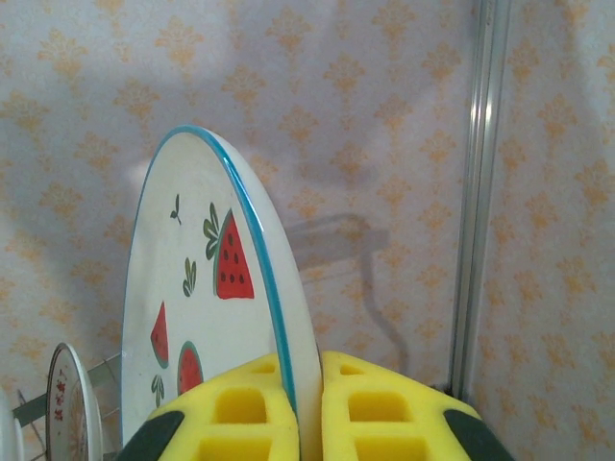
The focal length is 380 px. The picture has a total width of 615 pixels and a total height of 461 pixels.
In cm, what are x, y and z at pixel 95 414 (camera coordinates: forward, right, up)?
(28.9, -16.8, -14.6)

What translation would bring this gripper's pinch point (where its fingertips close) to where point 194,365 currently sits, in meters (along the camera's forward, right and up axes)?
(0.070, -0.051, -0.025)

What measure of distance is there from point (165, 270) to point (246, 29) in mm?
403

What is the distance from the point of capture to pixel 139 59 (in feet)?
1.574

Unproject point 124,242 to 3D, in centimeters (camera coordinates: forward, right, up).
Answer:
(57.8, -28.9, -2.4)

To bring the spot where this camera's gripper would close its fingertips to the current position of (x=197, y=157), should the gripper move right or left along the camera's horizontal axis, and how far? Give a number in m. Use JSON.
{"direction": "left", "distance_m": 0.044}

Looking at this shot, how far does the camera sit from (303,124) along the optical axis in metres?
0.547

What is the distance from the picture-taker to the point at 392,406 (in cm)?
7.1

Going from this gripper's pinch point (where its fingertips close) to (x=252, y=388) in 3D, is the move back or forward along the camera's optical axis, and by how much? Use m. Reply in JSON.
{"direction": "back", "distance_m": 0.022}

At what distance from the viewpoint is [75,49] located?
0.465 m

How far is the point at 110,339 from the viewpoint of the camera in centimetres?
64.5

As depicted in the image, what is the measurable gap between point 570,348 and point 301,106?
488 mm

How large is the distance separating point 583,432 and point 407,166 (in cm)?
43.4

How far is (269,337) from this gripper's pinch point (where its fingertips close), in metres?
0.021

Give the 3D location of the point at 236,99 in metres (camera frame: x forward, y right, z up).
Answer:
(0.518, -0.103, 0.177)

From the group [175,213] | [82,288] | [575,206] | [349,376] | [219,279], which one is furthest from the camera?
[82,288]

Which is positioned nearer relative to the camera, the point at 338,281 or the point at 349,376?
the point at 349,376

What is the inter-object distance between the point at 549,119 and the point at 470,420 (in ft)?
1.673

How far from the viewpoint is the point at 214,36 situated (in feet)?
1.582

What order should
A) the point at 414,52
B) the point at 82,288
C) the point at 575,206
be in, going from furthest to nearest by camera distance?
the point at 82,288, the point at 414,52, the point at 575,206

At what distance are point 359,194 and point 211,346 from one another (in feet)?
1.585

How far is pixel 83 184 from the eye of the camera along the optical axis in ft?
1.748

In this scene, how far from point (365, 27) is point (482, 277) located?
1.499ft

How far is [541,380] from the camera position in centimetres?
55.5

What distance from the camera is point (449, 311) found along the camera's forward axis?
740 millimetres

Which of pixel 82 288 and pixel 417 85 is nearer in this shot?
pixel 417 85

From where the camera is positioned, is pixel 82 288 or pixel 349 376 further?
pixel 82 288
